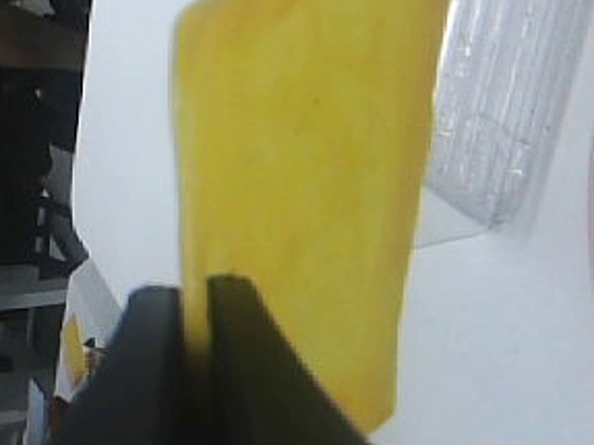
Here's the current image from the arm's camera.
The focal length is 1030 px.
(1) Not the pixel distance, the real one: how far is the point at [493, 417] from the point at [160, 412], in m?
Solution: Approx. 0.296 m.
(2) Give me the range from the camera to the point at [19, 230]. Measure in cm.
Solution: Approx. 230.9 cm.
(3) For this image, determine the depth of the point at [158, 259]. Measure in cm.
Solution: Approx. 62.4 cm.
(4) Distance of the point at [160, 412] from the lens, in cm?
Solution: Approx. 9.1 cm.
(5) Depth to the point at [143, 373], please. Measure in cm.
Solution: Approx. 9.6 cm.
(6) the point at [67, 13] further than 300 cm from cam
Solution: No.
